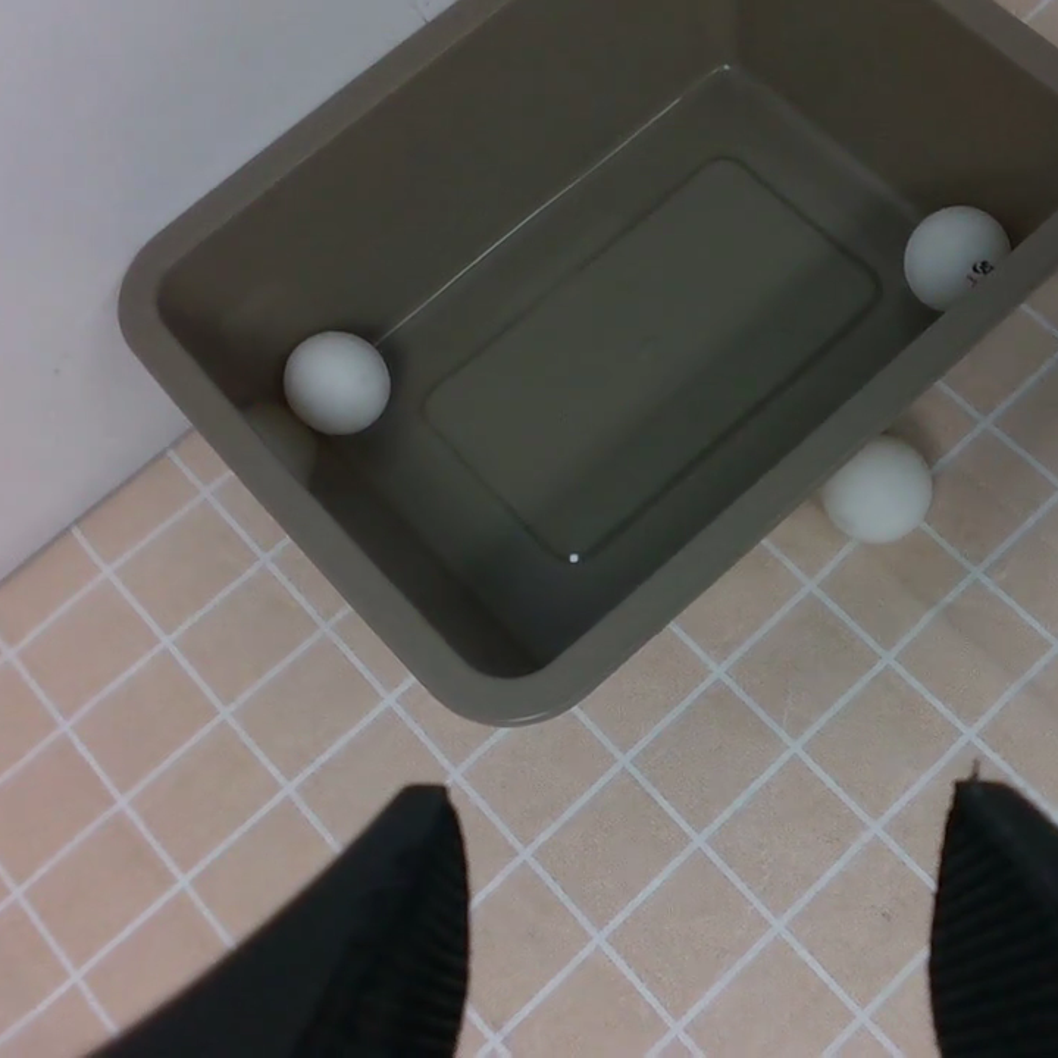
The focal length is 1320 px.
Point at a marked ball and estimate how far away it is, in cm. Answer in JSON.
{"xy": [957, 257], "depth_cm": 49.1}
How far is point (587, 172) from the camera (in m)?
0.56
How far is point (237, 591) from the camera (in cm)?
50.0
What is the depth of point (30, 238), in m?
0.43
